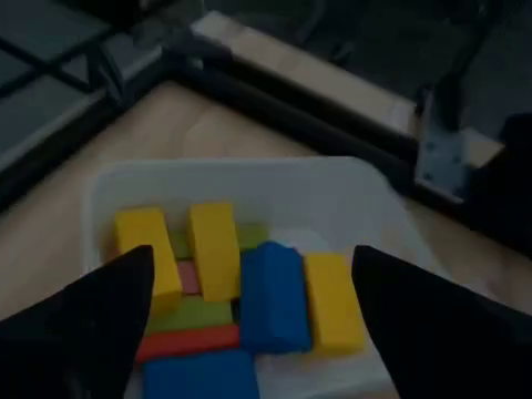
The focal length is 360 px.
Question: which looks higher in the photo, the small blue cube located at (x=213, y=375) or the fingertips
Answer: the fingertips

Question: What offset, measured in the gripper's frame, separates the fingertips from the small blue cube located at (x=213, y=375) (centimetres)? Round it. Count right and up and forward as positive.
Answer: [-2, -10, 5]

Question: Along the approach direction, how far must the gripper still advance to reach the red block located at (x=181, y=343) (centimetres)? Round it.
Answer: 6

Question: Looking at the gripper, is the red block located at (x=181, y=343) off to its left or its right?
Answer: left

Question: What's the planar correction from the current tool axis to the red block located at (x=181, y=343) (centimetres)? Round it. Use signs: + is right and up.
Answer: [-3, -9]

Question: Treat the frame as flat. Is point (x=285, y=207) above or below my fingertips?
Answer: above

